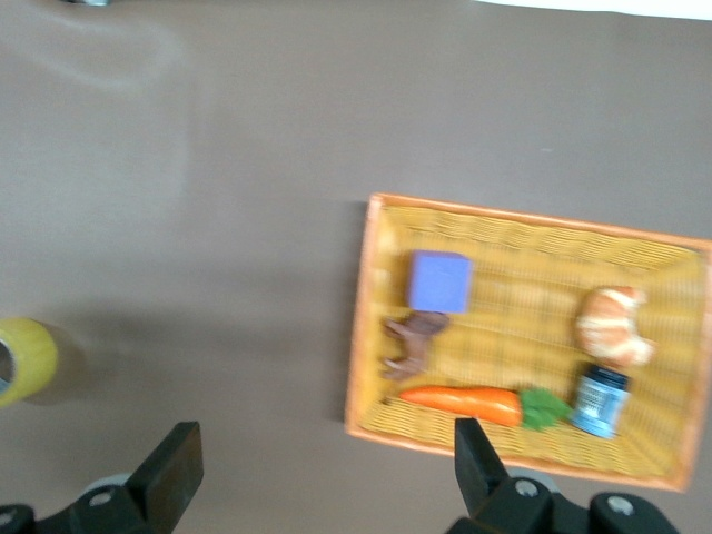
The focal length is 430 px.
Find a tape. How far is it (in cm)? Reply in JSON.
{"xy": [28, 349], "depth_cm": 53.4}
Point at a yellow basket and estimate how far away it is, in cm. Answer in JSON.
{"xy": [537, 261], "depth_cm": 53.5}
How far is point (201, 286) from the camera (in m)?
0.56
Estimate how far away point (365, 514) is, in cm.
55.3
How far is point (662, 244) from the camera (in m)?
0.47
